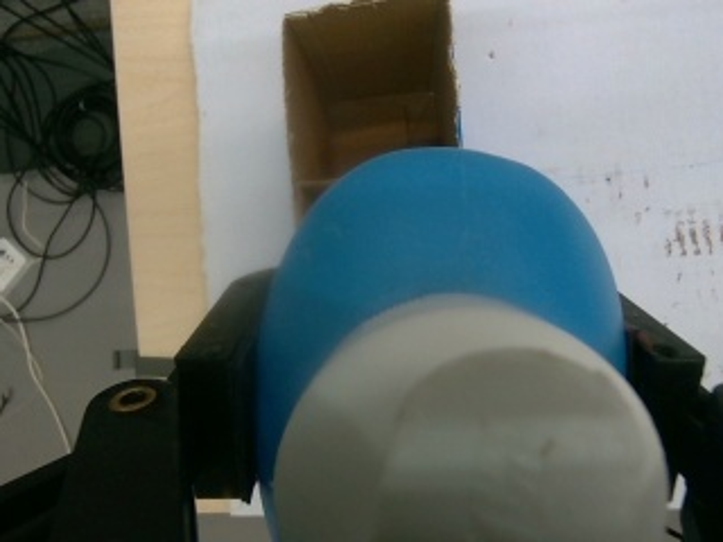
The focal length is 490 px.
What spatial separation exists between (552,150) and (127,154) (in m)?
0.408

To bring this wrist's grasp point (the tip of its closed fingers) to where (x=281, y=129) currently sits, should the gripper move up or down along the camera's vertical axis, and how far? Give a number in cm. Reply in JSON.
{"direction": "up", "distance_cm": 14.1}

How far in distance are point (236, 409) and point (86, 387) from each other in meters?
1.467

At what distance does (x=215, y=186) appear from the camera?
1.555ft

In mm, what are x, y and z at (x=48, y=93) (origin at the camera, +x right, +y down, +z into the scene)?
(-811, -460, 1271)

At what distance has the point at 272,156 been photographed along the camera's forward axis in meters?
0.466

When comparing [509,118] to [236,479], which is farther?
[509,118]

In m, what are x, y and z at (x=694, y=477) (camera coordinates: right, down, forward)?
(0.050, 0.031, 0.072)

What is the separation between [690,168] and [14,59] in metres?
1.531

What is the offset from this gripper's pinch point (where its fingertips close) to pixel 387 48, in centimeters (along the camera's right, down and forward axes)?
(0.8, -16.9, 24.0)

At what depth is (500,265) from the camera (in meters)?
0.073

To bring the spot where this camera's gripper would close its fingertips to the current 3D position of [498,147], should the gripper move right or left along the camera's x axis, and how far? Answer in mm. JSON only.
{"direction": "right", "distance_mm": 117}

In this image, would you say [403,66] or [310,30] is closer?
[310,30]

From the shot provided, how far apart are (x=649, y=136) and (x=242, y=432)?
0.481 meters

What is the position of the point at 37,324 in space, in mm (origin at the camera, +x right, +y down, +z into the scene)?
(-875, 143, 1323)

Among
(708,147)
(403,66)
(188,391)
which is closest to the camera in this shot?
(188,391)

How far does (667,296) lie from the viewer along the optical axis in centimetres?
44.4

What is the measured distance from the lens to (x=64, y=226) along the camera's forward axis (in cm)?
129.5

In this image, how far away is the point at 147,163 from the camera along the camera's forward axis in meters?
0.482

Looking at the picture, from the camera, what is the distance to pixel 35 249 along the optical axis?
51.54 inches

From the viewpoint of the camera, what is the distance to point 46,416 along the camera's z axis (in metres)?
1.343

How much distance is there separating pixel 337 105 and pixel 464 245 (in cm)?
39.1

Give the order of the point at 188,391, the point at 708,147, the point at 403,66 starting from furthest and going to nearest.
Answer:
the point at 708,147
the point at 403,66
the point at 188,391

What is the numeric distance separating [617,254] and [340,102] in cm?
28.9

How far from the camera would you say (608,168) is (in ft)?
1.462

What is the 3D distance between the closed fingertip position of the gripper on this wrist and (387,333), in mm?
50

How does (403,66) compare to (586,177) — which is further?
(586,177)
